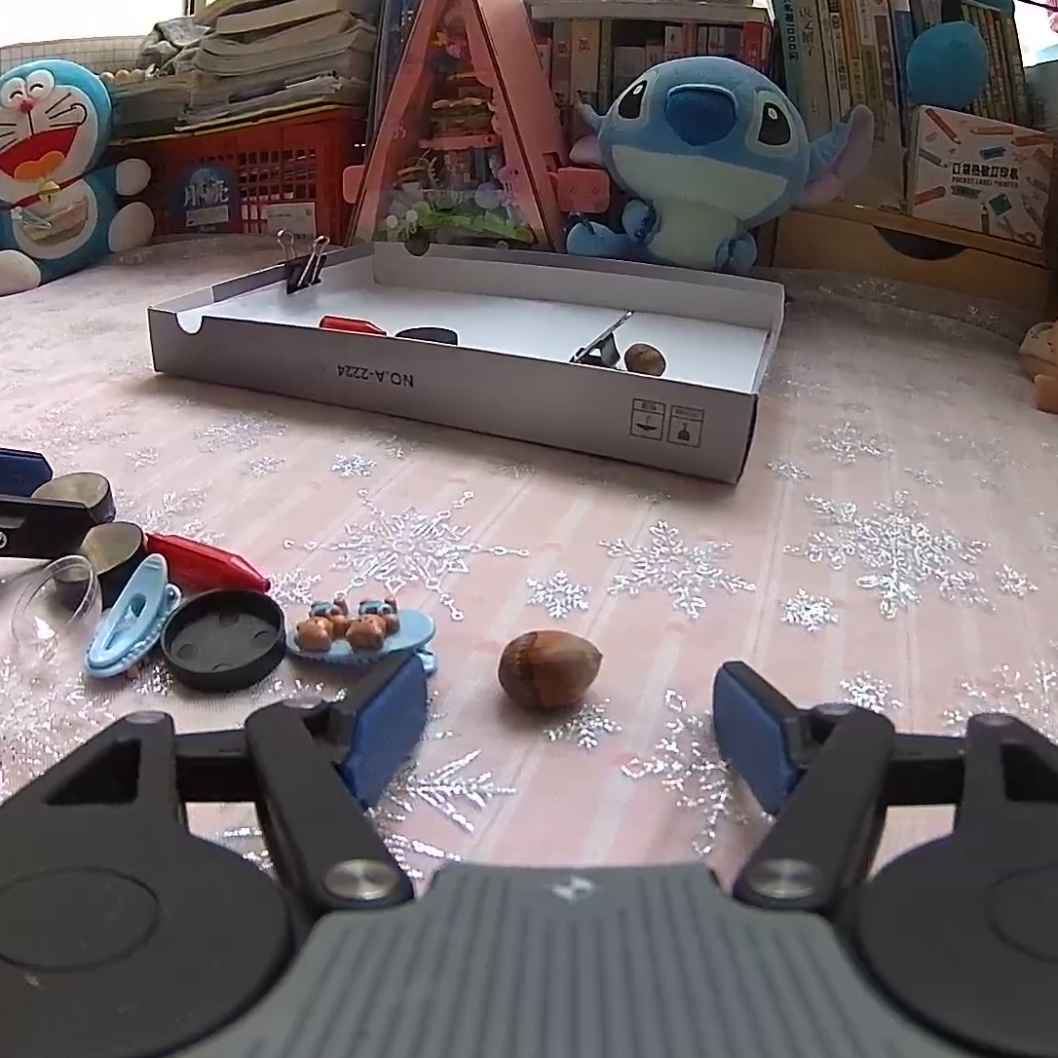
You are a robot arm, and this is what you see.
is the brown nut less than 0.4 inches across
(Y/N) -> N
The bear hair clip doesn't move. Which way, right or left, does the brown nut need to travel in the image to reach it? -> left
